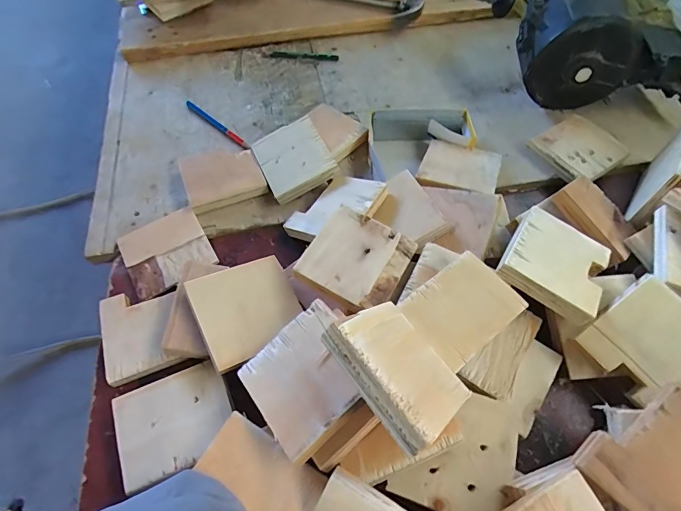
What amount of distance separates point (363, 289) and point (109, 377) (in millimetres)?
238

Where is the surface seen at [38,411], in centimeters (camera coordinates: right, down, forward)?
(-70.8, 36.6, 89.2)

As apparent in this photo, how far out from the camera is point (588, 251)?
0.359 metres

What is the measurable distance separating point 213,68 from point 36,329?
0.884 m

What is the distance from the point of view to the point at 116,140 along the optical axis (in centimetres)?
50.5

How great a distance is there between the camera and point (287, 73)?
1.931 feet

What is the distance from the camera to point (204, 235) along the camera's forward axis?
0.415 meters

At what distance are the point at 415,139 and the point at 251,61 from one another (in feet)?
0.951

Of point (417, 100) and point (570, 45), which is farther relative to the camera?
point (417, 100)

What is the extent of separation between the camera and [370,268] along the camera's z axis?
347mm

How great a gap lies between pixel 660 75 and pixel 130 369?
2.314 feet

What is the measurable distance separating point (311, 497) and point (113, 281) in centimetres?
29.2

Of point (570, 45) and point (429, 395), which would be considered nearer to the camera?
point (429, 395)

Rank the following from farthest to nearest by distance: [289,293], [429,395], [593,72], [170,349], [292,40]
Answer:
[292,40] → [593,72] → [289,293] → [170,349] → [429,395]

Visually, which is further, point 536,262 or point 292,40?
point 292,40

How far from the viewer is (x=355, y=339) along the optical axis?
0.242 metres

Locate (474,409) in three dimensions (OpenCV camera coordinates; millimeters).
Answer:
(107, 123, 303)

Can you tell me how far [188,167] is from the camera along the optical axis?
0.480m

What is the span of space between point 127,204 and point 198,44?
0.978 feet

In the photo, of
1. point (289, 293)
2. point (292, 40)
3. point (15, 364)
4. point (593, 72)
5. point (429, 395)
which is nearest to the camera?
point (429, 395)

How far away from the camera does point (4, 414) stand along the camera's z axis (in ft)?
2.948

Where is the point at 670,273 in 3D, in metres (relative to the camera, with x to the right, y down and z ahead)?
(0.295, 0.016, 0.340)

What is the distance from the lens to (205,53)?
1.963 ft
